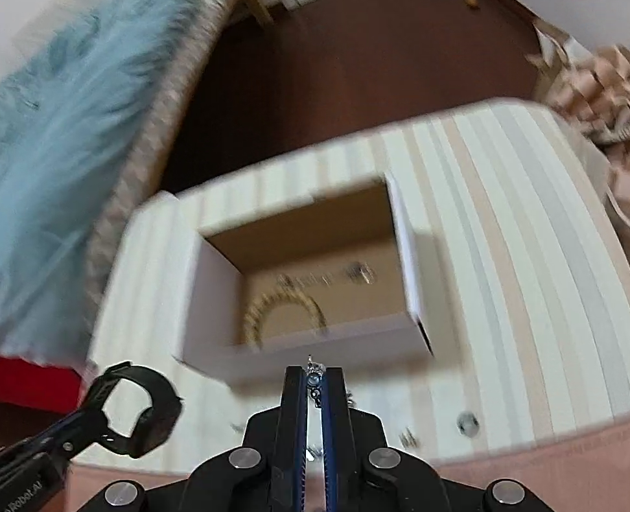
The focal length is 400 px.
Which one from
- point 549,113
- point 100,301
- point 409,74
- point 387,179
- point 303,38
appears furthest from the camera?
point 303,38

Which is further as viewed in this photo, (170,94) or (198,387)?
(170,94)

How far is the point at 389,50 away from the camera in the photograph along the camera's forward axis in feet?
4.521

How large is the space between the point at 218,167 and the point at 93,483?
1.181 metres

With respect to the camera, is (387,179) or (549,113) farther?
(549,113)

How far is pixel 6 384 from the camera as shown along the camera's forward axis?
0.659 m

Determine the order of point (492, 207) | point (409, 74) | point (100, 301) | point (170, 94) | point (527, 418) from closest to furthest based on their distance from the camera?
1. point (527, 418)
2. point (492, 207)
3. point (100, 301)
4. point (170, 94)
5. point (409, 74)

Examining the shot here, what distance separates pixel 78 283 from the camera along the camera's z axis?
49.9 centimetres

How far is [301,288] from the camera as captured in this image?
1.175 feet

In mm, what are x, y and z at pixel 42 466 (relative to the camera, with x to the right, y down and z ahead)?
(-123, 93, 130)

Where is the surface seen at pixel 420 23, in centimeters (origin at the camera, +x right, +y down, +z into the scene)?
(43.6, -97.2, 142.3)

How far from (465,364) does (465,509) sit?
0.222 m

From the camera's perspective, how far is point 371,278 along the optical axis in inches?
13.17

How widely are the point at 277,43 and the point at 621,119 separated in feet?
5.538

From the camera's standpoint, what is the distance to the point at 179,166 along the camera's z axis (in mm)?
1485

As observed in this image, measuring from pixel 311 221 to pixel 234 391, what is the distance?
0.526 ft

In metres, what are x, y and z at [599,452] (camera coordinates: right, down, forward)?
(0.188, 0.126, 0.189)

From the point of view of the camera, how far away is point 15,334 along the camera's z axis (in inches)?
16.63

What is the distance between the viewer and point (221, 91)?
5.666ft

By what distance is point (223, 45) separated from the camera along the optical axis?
212.0cm

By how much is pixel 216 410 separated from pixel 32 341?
0.314 meters

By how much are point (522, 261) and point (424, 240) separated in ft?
0.284

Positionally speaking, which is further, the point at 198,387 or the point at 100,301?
the point at 100,301
